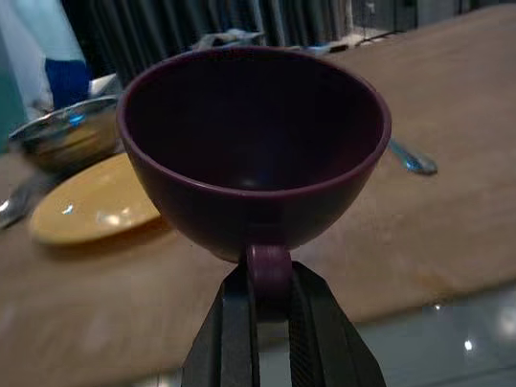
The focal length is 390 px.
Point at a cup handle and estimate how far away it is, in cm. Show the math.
Pixel: (268, 262)
Opposite edges: (269, 245), (269, 320)
Size in the image = 320 - 245 = 75 px
Physical size ≈ 1.9 cm
Distance from the camera = focal length × physical size / size in the image = 390 × 1.9 / 75 = 9.9 cm
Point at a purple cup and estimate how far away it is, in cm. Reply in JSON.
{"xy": [254, 144], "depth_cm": 16.3}
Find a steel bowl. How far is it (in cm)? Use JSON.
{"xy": [73, 138], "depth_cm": 46.2}
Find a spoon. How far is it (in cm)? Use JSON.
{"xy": [417, 163], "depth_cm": 29.4}
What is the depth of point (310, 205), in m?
0.099
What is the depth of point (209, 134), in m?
0.156
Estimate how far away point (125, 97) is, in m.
0.115
